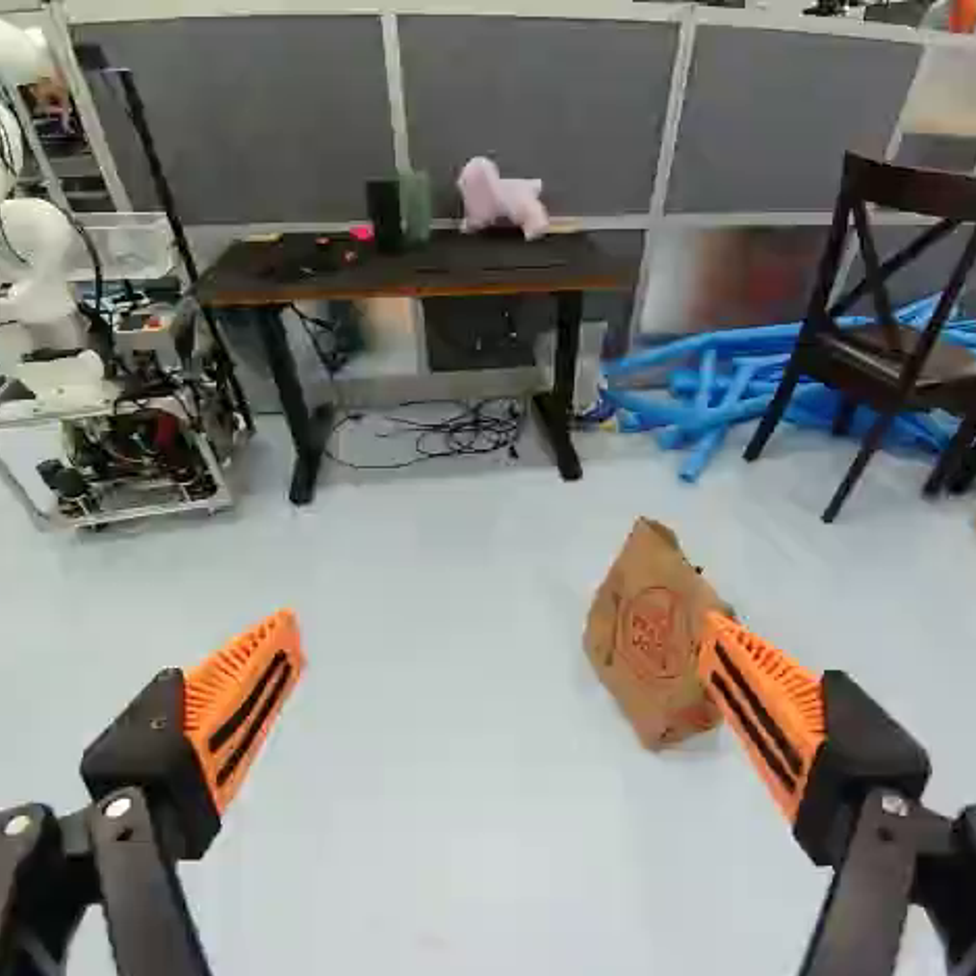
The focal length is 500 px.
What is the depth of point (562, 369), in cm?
164.4
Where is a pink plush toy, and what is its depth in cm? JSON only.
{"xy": [502, 192], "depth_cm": 152.0}
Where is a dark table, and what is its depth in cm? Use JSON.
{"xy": [423, 273], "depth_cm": 128.0}
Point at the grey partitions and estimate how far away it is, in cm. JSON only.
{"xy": [535, 107], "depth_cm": 152.0}
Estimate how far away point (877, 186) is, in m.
1.073
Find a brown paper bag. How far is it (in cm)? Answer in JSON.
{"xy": [650, 635], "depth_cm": 101.2}
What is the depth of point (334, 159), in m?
1.566
